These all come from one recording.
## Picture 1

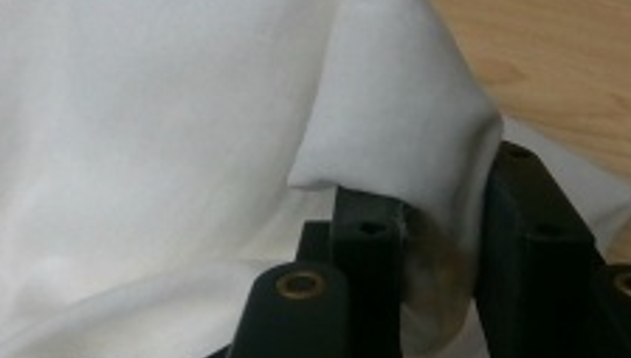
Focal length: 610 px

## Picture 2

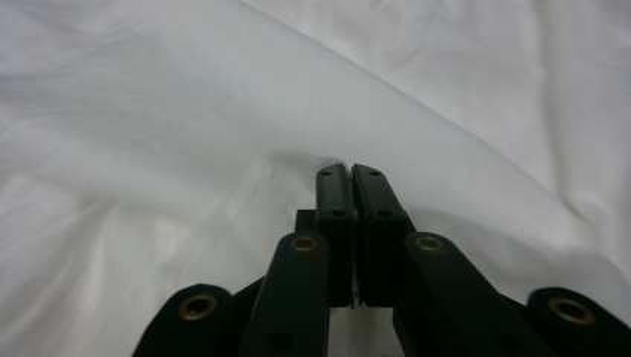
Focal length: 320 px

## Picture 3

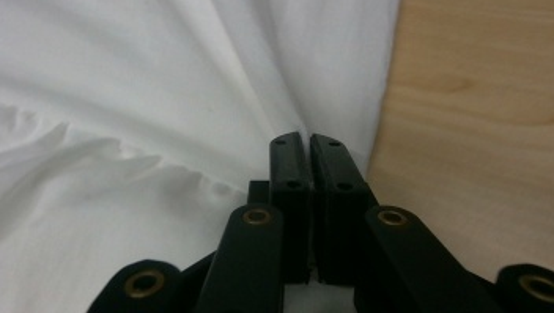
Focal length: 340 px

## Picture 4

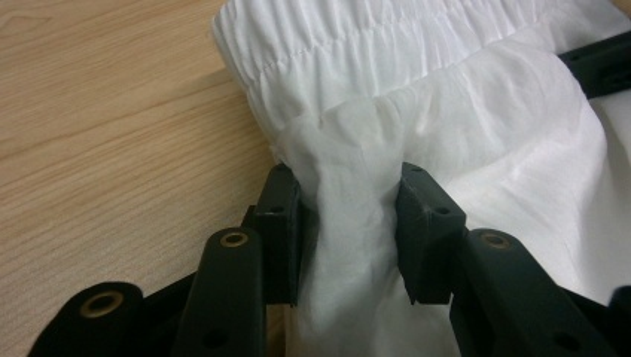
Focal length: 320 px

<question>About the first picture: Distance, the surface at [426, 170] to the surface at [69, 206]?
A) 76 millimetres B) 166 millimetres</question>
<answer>A)</answer>
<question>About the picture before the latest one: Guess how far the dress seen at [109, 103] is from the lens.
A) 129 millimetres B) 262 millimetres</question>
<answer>A)</answer>
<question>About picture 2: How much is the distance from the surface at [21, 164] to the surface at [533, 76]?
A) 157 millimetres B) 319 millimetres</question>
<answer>B)</answer>
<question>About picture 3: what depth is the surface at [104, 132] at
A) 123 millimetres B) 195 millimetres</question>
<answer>A)</answer>
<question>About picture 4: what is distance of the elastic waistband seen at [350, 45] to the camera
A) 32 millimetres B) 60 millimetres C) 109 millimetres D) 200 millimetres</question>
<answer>C)</answer>
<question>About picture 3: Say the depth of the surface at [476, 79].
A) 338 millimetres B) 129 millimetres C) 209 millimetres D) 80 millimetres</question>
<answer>B)</answer>
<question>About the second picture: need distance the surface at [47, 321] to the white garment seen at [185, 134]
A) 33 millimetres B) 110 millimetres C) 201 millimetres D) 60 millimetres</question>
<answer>B)</answer>
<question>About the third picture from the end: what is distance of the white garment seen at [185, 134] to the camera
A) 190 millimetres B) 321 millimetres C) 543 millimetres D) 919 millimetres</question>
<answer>A)</answer>
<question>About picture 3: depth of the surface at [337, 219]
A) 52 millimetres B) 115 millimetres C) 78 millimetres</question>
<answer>C)</answer>
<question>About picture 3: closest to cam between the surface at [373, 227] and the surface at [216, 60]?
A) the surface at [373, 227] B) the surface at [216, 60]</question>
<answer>A)</answer>
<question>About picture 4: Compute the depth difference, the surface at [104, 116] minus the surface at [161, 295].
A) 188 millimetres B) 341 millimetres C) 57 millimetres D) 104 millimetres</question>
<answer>C)</answer>
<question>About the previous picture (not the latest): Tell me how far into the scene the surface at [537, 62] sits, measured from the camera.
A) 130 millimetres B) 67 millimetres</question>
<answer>A)</answer>
